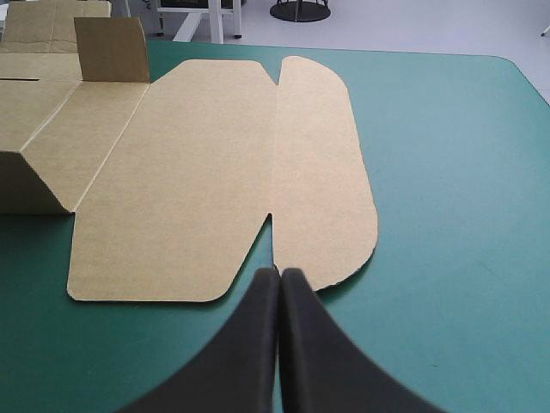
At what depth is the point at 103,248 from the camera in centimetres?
35.7

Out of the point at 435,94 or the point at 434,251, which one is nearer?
the point at 434,251

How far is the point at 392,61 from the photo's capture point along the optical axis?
0.675 meters

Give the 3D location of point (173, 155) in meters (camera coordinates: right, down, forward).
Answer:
(-0.109, -0.034, 0.459)

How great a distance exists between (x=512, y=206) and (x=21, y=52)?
0.691 meters

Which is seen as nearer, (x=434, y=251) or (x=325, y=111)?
(x=434, y=251)

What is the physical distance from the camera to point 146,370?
0.279m

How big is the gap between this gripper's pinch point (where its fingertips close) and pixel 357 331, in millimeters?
204

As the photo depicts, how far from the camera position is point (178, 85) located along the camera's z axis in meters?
0.586

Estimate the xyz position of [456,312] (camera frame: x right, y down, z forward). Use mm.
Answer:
(136, 94, 320)

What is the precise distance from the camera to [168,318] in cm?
30.8

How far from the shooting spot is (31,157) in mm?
449

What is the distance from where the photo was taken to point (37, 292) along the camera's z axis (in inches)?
12.68

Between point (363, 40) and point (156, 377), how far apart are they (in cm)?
257.7

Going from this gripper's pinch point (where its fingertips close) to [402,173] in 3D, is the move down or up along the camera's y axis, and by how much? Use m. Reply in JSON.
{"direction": "up", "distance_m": 0.046}

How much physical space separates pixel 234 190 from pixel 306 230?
85mm

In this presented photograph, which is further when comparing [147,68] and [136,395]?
[147,68]

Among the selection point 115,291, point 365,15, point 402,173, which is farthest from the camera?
point 365,15

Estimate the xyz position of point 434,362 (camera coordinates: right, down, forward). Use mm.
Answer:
(108, 119, 289)

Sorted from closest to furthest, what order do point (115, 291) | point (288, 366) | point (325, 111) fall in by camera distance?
point (288, 366) < point (115, 291) < point (325, 111)

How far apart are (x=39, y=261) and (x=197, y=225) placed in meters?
0.127

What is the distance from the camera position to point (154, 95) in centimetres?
56.1

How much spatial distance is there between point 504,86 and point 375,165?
0.976ft

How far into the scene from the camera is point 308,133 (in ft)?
1.650

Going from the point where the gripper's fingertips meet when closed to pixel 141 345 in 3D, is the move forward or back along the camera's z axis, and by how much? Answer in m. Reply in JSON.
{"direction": "forward", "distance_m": 0.170}

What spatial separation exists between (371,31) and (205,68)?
2332 millimetres

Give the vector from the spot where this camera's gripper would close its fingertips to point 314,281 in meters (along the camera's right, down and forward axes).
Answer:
(0.030, 0.043, 0.213)
